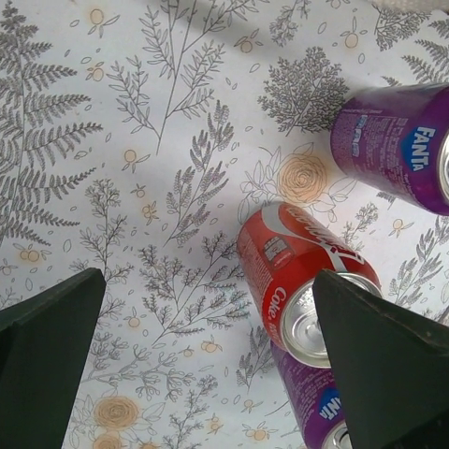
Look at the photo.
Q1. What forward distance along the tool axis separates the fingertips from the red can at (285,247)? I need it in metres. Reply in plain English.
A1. Along the tool axis, the red can at (285,247) sits beyond the tool tip by 0.039 m.

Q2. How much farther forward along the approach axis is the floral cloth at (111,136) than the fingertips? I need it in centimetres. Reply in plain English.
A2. The approach-axis offset between the TCP and the floral cloth at (111,136) is 12.8 cm.

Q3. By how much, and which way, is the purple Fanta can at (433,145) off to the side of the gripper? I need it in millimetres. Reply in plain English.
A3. Lining my fingers up with the purple Fanta can at (433,145) takes a sideways move of 100 mm right.

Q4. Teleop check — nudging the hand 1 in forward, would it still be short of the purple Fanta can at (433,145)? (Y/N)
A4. Y

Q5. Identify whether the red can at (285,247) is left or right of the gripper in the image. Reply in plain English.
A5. With respect to the fingers, the red can at (285,247) is located on the right.

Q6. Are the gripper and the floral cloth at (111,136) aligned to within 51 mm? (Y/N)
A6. N

